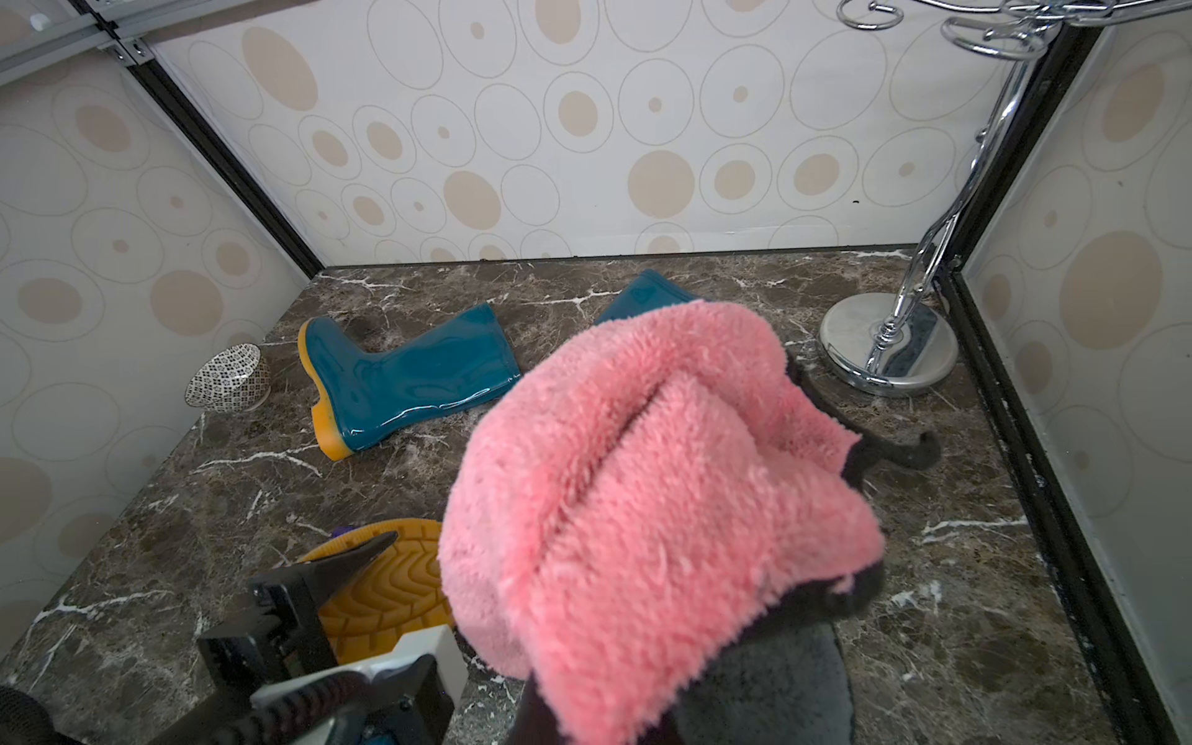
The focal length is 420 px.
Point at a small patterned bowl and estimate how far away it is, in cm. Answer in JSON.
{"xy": [230, 383], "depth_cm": 63.4}
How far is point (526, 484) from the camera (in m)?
0.07
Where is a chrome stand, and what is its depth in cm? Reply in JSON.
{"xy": [888, 339], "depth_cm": 49.6}
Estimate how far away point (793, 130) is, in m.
0.56
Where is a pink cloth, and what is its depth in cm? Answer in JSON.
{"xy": [652, 498], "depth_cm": 6.4}
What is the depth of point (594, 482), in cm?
6.7
